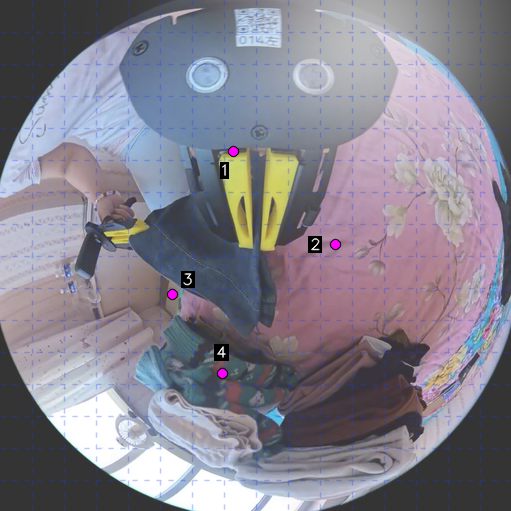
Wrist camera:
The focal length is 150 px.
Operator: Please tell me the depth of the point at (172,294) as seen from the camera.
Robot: approximately 123.3 cm
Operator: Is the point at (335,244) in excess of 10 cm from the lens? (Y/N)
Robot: Y
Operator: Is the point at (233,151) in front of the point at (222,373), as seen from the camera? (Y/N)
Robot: Y
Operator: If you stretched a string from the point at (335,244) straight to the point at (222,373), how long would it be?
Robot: approximately 27.9 cm
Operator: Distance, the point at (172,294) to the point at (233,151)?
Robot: approximately 145.7 cm
